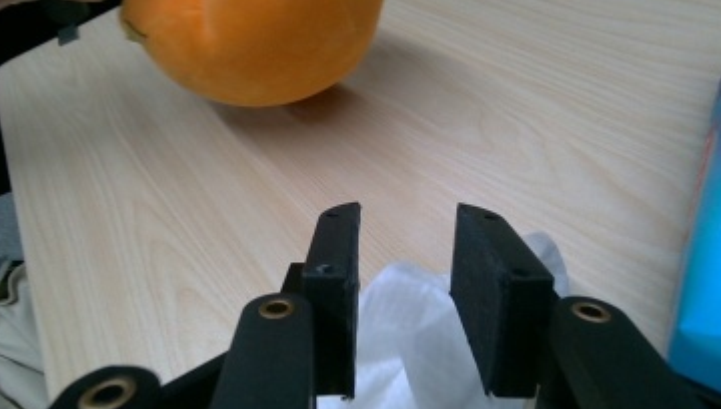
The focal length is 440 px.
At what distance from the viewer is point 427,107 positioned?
0.841 ft

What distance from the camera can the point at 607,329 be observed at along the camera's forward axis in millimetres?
62

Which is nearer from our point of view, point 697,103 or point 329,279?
point 329,279

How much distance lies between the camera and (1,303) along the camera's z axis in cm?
34.7

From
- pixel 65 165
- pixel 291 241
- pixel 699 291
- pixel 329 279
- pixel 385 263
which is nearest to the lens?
pixel 329 279

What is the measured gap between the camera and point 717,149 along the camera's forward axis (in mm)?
131

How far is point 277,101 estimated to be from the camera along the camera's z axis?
231 mm

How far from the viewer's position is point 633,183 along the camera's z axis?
0.618ft

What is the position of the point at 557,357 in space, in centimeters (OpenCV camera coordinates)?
(2.9, 2.3, 6.4)

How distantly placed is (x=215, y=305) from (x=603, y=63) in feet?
0.801

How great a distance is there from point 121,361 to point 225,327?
0.050 metres

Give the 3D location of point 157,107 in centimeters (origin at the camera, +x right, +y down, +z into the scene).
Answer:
(-15.8, -7.5, 33.9)

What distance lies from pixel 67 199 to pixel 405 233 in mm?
233

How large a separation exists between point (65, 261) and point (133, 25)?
137 mm

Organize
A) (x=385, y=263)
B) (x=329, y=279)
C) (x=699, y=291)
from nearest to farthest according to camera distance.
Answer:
(x=329, y=279) → (x=699, y=291) → (x=385, y=263)

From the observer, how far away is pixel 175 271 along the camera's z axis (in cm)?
22.2

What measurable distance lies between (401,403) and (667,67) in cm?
22.3

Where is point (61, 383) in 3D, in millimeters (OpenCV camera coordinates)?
(-134, 81, 195)

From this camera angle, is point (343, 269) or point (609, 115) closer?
point (343, 269)

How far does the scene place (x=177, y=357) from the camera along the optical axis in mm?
189

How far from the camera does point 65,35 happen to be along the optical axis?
0.492 meters

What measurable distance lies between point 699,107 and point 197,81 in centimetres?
24.6

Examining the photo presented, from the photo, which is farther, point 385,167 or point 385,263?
point 385,167
